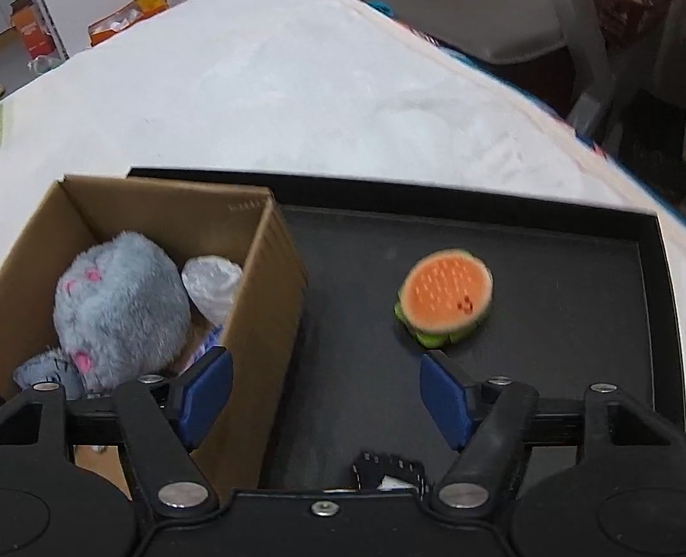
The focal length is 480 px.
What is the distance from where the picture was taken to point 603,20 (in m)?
0.490

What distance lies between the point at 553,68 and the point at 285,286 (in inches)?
21.13

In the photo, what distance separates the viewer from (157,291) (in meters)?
0.257

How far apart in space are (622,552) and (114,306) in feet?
0.825

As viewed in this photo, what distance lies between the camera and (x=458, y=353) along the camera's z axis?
0.283 m

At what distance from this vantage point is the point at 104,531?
47mm

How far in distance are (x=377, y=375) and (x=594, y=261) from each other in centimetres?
17.3

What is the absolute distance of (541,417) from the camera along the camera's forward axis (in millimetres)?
87

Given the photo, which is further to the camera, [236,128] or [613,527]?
[236,128]

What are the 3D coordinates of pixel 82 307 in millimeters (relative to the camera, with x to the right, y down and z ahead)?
(-144, 19, 237)

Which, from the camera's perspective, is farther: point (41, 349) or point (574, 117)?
point (574, 117)

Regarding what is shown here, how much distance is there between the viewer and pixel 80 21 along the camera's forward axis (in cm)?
125.2

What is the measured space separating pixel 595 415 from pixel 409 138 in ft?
1.133

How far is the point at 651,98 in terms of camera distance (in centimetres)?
68.0

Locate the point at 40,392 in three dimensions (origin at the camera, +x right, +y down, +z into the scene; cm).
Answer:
(-6.0, 2.4, 8.0)

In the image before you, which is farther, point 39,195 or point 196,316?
point 39,195

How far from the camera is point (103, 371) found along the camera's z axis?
23.3cm

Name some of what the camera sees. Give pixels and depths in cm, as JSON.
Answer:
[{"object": "burger", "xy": [445, 298], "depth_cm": 27.2}, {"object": "tray", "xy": [658, 269], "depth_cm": 27.2}]
